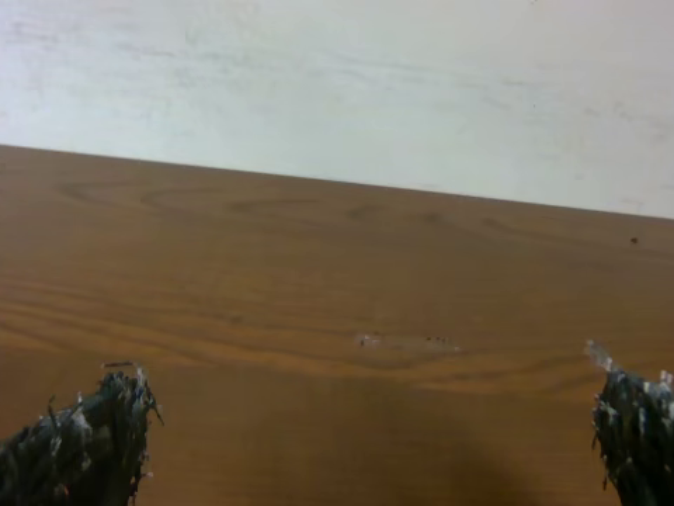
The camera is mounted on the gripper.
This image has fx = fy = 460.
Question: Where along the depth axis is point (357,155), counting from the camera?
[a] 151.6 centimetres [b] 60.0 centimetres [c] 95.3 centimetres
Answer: b

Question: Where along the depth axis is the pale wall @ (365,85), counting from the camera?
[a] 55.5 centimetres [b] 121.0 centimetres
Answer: a

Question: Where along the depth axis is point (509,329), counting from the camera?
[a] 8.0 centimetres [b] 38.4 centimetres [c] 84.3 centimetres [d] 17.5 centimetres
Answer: b

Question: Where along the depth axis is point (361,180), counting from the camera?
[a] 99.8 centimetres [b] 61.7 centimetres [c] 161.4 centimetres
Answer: b

